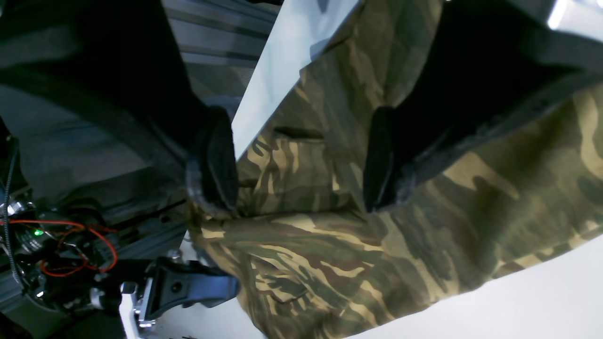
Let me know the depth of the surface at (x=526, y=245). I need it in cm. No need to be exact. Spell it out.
fifteen centimetres
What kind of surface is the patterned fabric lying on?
It is lying on a plain, pale white or light grey surface.
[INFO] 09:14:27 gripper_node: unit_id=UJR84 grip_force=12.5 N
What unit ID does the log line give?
The log line gives the unit ID as UJR84.
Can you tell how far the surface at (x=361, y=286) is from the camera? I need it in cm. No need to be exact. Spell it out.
twenty-two centimetres
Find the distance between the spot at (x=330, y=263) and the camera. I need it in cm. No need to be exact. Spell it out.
twenty-three centimetres
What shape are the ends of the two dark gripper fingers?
The ends of the fingers are blunt with rounded corners.
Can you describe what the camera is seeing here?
Two dark, blurry gripper fingers reach in from the top over a piece of camouflage-patterned fabric on a pale surface. On the left, beyond the edge of that surface, there is a darker area with a red wire, some electronic parts and small green lights.
